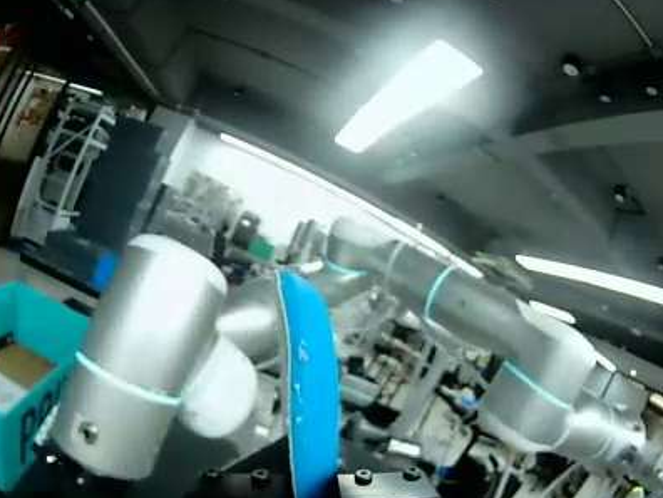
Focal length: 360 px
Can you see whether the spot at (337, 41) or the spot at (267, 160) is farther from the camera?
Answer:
spot at (267, 160)
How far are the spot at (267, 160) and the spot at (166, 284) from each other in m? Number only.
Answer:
5.04
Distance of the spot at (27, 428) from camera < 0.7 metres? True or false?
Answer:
true
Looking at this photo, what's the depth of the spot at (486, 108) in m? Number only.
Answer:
2.72
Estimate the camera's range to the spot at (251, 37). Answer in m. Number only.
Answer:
3.08
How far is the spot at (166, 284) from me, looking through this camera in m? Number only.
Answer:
0.23
